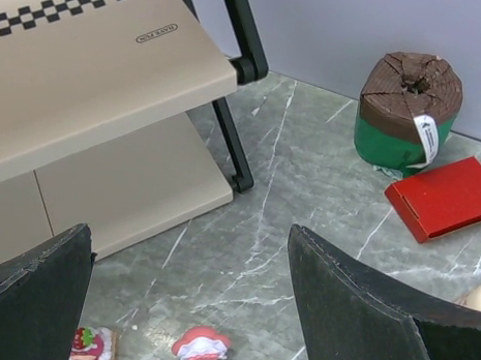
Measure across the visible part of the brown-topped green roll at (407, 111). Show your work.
Physical span ≈ 14.9 cm
Endpoints: (393, 168), (422, 54)
Apparent span = √((422 − 393)² + (168 − 54)²) = 118 px
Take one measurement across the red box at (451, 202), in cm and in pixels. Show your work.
Physical span ≈ 8.3 cm
Endpoints: (438, 167), (460, 226)
Apparent span = √((460 − 438)² + (226 − 167)²) = 63 px
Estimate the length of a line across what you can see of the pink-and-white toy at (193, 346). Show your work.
Physical span ≈ 5.8 cm
Endpoints: (173, 346), (230, 346)
Apparent span = 230 − 173 = 57 px
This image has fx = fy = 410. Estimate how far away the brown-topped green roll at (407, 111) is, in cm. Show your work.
Distance from the camera = focal length × physical span / apparent span = 410 × 14.9 / 118 = 51.8 cm
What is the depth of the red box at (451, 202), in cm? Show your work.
Distance from the camera = focal length × physical span / apparent span = 410 × 8.3 / 63 = 54.0 cm
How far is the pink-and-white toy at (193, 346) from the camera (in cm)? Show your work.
Distance from the camera = focal length × physical span / apparent span = 410 × 5.8 / 57 = 41.7 cm
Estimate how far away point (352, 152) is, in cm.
58.5
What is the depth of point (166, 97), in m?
0.341
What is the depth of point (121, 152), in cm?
56.9
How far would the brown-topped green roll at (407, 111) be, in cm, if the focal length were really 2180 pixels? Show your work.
Distance from the camera = focal length × physical span / apparent span = 2180 × 14.9 / 118 = 275.3 cm
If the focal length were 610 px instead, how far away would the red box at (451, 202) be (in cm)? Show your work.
Distance from the camera = focal length × physical span / apparent span = 610 × 8.3 / 63 = 80.4 cm
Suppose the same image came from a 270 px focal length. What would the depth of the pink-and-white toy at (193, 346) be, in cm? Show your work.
Distance from the camera = focal length × physical span / apparent span = 270 × 5.8 / 57 = 27.5 cm
